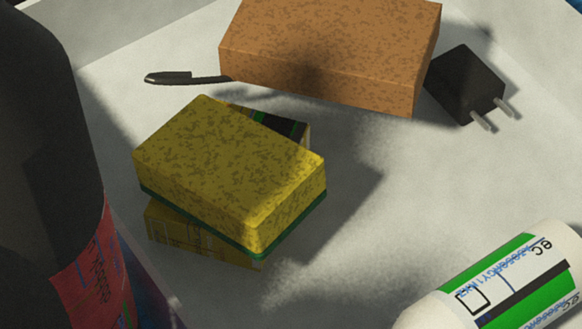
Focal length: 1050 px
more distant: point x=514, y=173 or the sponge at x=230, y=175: Point x=514, y=173.
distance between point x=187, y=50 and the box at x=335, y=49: 0.142 m.
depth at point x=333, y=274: 0.605 m.
